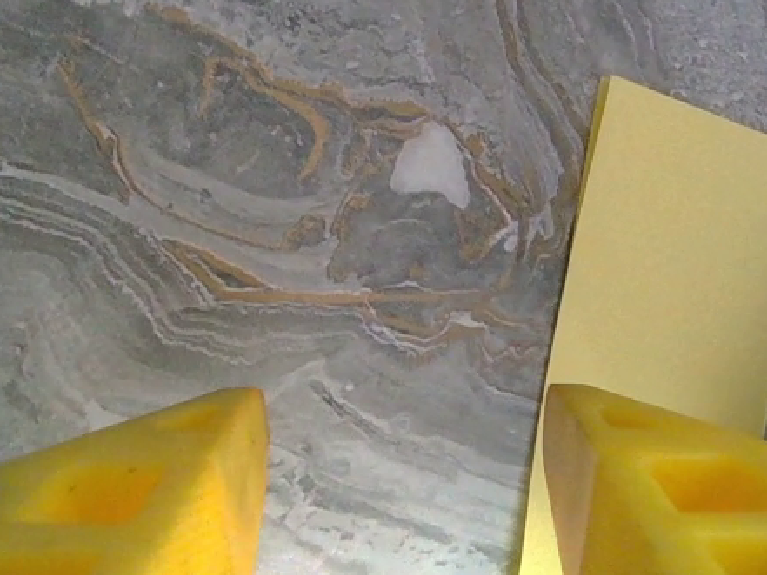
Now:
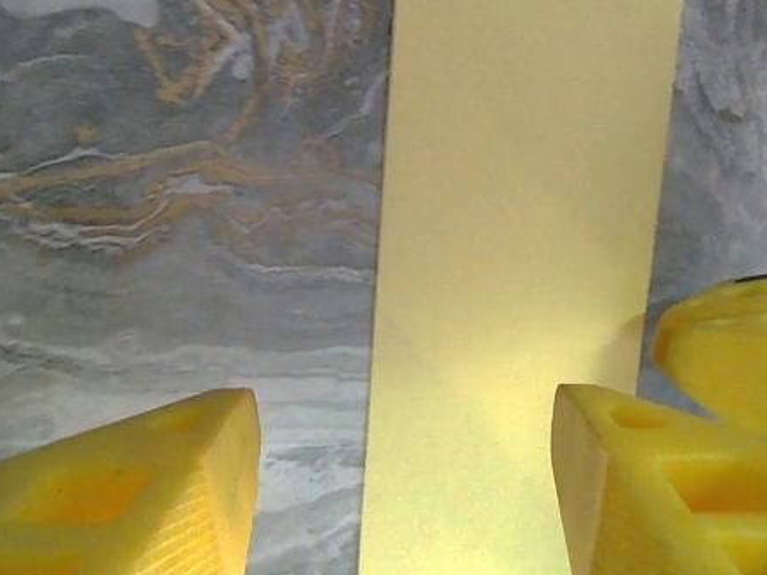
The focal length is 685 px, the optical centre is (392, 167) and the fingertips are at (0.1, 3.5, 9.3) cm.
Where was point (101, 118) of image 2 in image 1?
[424, 263]
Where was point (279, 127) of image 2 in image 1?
[524, 290]
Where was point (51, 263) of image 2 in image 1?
[376, 353]
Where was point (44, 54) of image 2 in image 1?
[403, 217]
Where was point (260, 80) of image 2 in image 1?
[519, 254]
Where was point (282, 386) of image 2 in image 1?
[492, 489]
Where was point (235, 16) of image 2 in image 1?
[512, 209]
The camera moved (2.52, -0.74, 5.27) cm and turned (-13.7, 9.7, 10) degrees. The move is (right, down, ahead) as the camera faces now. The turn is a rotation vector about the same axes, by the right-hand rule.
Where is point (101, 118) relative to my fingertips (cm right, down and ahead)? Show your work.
Same point in image 1: (424, 263)
Lens distortion: small
Corrected for the turn = (424, 263) rotated by (13.7, -9.7, -10) degrees = (310, 102)
Shift in x = 310 - 101 = 209 px
Pixels from centre = 310 - 392 = -82 px
Depth = (focal length * move right - pixels from centre * move ahead) / shift = (685 * 2.52 - (-82) * 5.27) / 209 = (1726.2 - (-432.14)) / 209 = 2158.34 / 209 = 10.3 cm
Right of the camera = (x - centre x) * depth / focal length = (101 - 392) * 10.3 / 685 = -4.4 cm
Down from the camera = (y - centre y) * depth / focal length = (118 - 167) * 10.3 / 685 = -0.7 cm
Offset = (right, down, depth) - fingertips = (-4.4, -0.7, 10.3) - (0.1, 3.5, 9.3) = (-4.5, -4.2, 1.0) cm
Between the fingers? no
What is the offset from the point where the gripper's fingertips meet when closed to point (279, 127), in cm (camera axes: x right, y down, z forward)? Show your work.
Same point in image 1: (524, 290)
Lens distortion: small
Corrected for the turn = (524, 290) rotated by (13.7, -9.7, -10) degrees = (410, 111)
Shift in x = 410 - 279 = 131 px
Pixels from centre = 410 - 392 = 18 px
Depth = (focal length * move right - pixels from centre * move ahead) / shift = (685 * 2.52 - 18 * 5.27) / 131 = (1726.2 - 94.86) / 131 = 1631.34 / 131 = 12.5 cm
Right of the camera = (x - centre x) * depth / focal length = (279 - 392) * 12.5 / 685 = -2.1 cm
Down from the camera = (y - centre y) * depth / focal length = (127 - 167) * 12.5 / 685 = -0.7 cm
Offset = (right, down, depth) - fingertips = (-2.1, -0.7, 12.5) - (0.1, 3.5, 9.3) = (-2.2, -4.2, 3.2) cm
Between the fingers? no
